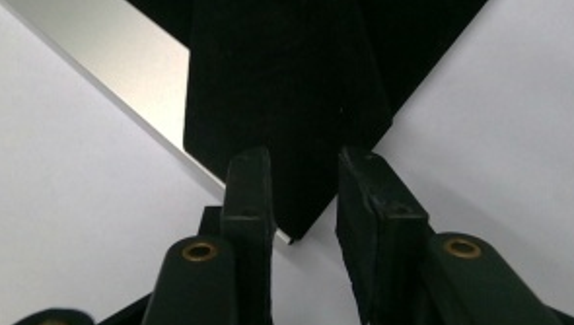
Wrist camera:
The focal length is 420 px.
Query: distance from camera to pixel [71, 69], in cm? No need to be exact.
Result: 15
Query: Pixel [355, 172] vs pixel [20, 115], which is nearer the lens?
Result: pixel [355, 172]
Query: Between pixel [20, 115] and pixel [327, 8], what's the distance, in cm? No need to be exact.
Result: 12
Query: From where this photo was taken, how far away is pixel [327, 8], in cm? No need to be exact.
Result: 15
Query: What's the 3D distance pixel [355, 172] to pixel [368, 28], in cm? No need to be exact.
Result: 8
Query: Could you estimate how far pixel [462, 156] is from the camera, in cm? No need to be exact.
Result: 14
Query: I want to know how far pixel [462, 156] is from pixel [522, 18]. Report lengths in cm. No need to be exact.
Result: 5
